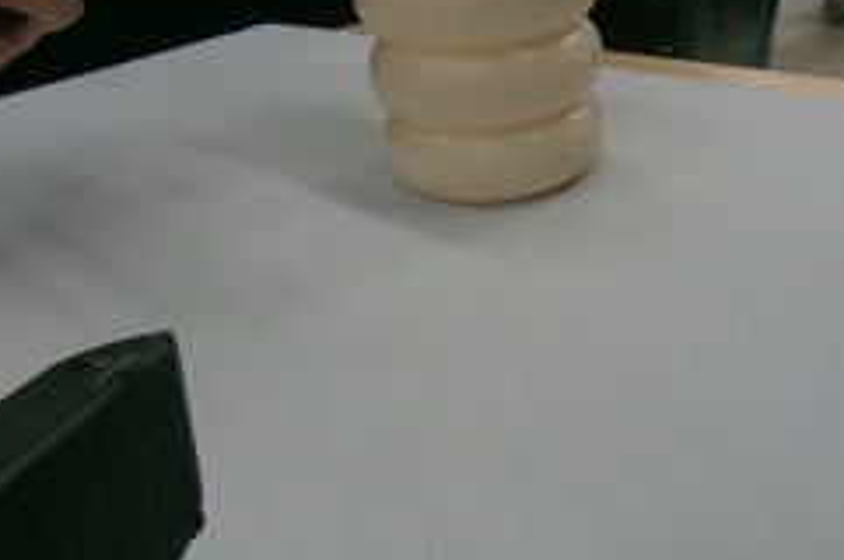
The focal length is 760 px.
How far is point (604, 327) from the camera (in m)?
0.251
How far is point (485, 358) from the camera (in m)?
0.242
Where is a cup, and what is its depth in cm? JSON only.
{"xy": [485, 71], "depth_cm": 29.8}
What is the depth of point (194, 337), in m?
0.269
